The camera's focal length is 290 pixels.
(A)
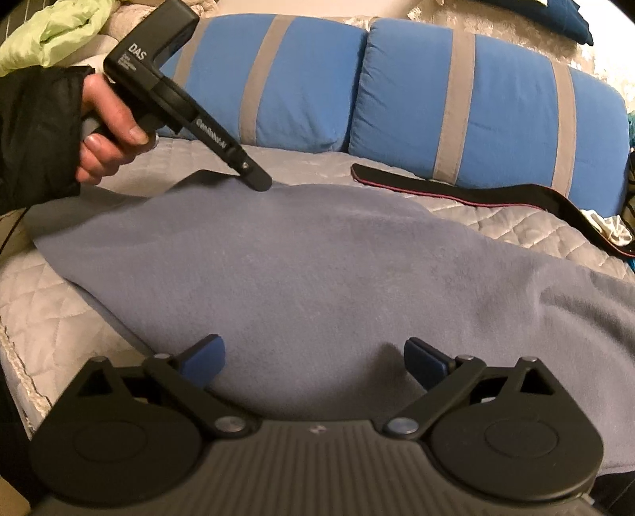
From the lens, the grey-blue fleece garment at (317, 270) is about 18 centimeters away.
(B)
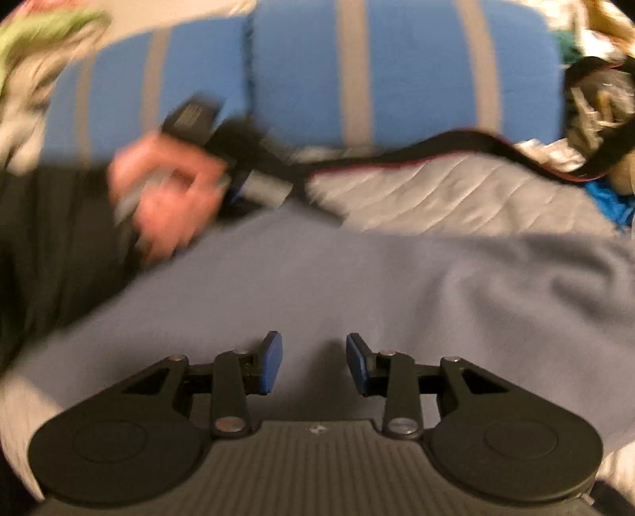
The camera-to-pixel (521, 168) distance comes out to 33 centimeters.
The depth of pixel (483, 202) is 29 centimeters.
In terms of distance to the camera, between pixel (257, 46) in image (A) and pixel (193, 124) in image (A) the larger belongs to pixel (257, 46) in image (A).
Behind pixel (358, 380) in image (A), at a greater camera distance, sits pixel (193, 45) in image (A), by 37 centimeters.
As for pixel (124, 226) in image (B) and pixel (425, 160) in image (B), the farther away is pixel (425, 160) in image (B).
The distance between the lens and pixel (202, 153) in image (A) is 53 centimeters.
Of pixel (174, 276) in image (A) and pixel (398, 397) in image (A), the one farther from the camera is pixel (174, 276) in image (A).
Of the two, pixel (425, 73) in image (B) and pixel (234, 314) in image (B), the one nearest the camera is pixel (234, 314) in image (B).
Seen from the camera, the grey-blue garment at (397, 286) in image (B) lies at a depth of 19 centimeters.
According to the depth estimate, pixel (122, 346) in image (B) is 15 centimeters from the camera.
